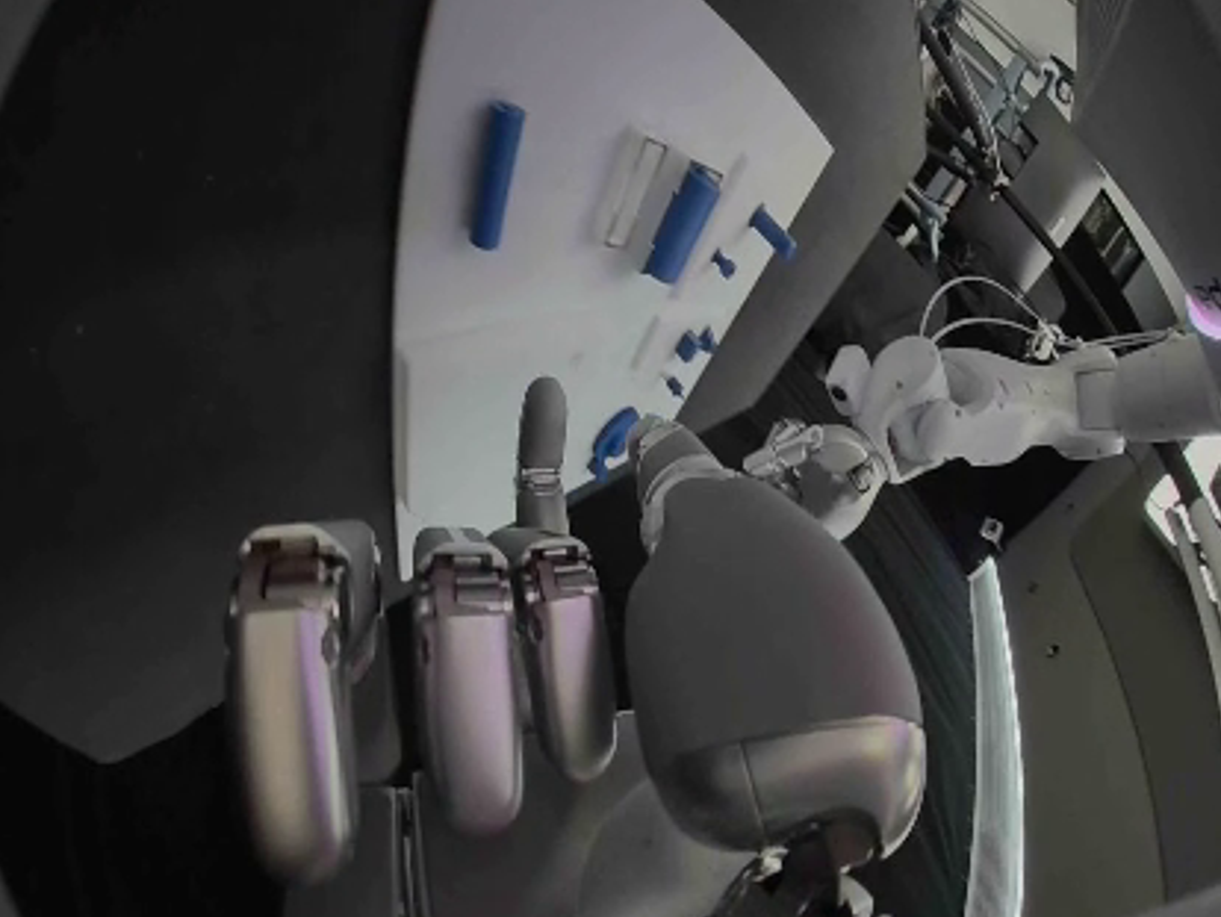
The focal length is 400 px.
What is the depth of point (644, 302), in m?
0.30
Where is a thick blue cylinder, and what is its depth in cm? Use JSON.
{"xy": [505, 122], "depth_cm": 12.3}
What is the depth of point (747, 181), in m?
0.26
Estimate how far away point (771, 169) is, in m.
0.27
